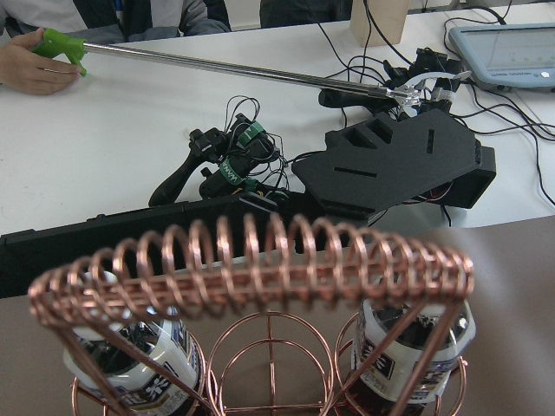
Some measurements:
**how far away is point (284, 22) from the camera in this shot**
I'd estimate 43.5 inches.

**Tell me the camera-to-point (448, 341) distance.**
Estimated at 8.1 inches.

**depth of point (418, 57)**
27.8 inches.

